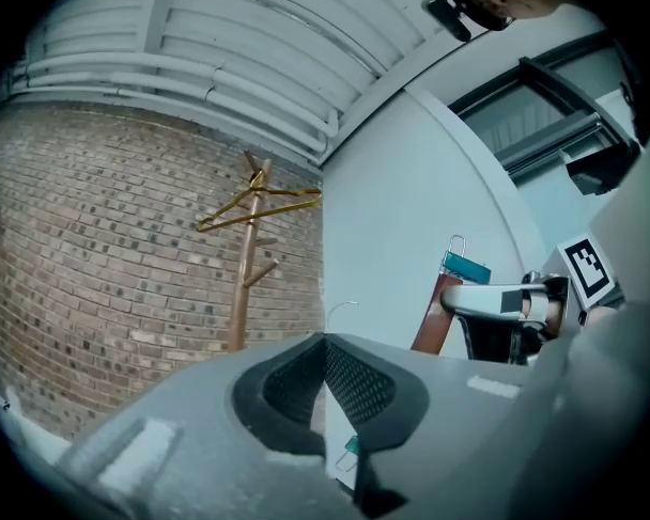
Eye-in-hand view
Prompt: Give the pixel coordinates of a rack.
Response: 242,286

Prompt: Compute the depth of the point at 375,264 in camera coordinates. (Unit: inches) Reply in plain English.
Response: It's roughly 31.9 inches from the lens.

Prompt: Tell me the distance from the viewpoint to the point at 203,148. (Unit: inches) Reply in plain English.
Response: About 31.4 inches from the camera.

